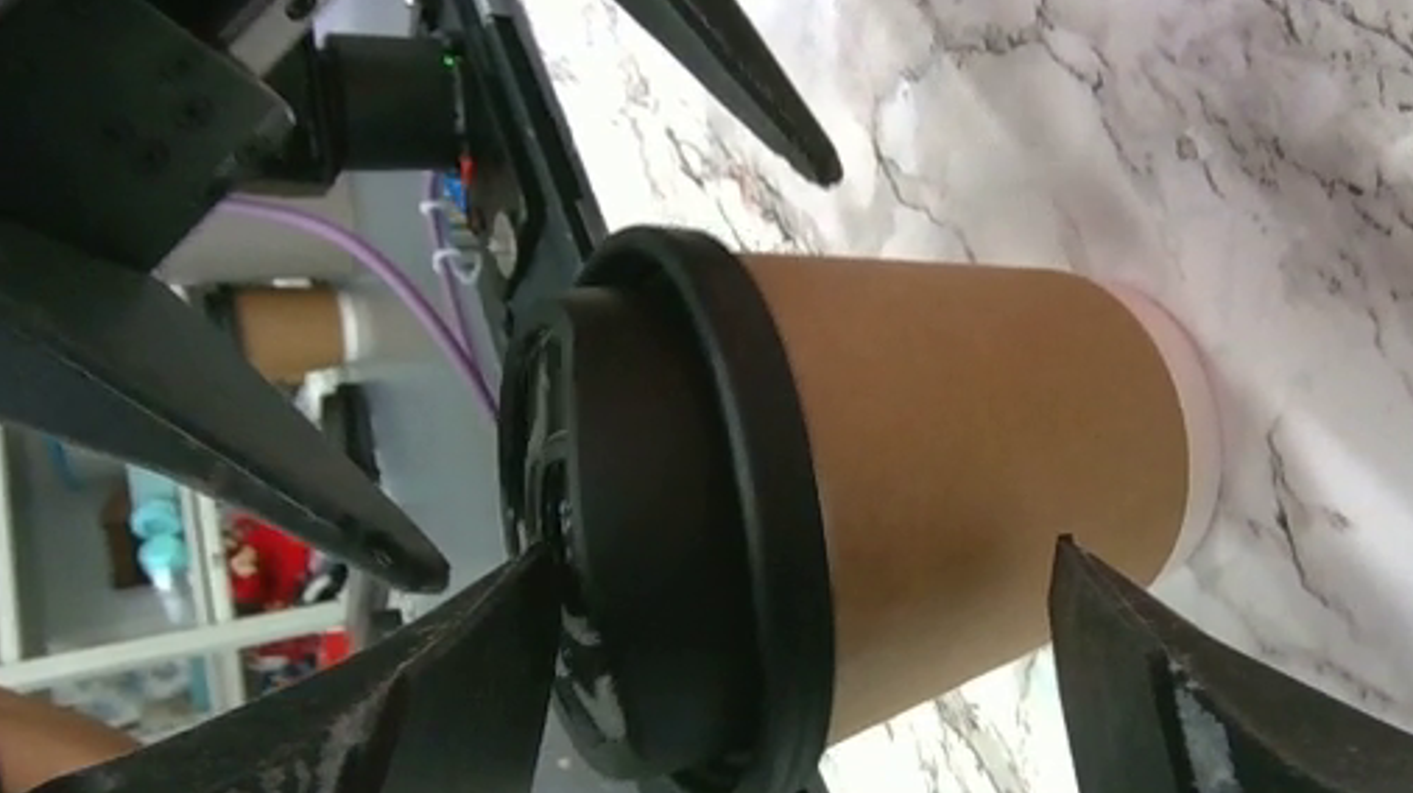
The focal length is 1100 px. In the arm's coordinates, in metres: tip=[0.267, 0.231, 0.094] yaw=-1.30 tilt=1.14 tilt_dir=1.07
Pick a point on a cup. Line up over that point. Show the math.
Cup: at (800, 473)
Where the gripper would land: (1153, 507)
Gap right in the picture ≈ 0.012 m, after correcting for the viewing angle (in raw pixels, the point is left of the landing spot)
Gap up in the picture ≈ 0.018 m
Picture right, in the arm's axes = (cos(yaw), sin(yaw)) = (cos(-1.30), sin(-1.30)) = (0.267, -0.964)
Picture up, in the arm's axes = (-sin(yaw), cos(yaw)) = (0.964, 0.267)
Move = gap right * picture right + gap up * picture up = 0.012 * (0.267, -0.964) + 0.018 * (0.964, 0.267) = (0.021, -0.007) m
Target = tip + move = (0.267, 0.231) + (0.021, -0.007) = (0.288, 0.224) m
Distance to move = sqrt(0.021^2 + (-0.007)^2) = 0.022 m
Lined up to begin with (within 0.02 m)? 0.022 >= 0.02, so no
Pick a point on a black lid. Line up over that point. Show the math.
Black lid: at (657, 470)
Where the gripper would land: (1153, 507)
Gap right in the picture ≈ 0.005 m, after correcting for the viewing angle (in raw pixels, the point is left of the landing spot)
Gap up in the picture ≈ 0.019 m
Picture right, in the arm's axes = (cos(yaw), sin(yaw)) = (cos(-1.30), sin(-1.30)) = (0.267, -0.964)
Picture up, in the arm's axes = (-sin(yaw), cos(yaw)) = (0.964, 0.267)
Move = gap right * picture right + gap up * picture up = 0.005 * (0.267, -0.964) + 0.019 * (0.964, 0.267) = (0.020, 0.000) m
Target = tip + move = (0.267, 0.231) + (0.020, 0.000) = (0.287, 0.231) m
Distance to move = sqrt(0.020^2 + 0.000^2) = 0.02000 m
Lined up to begin with (within 0.02 m)? 0.02000 >= 0.02, so no
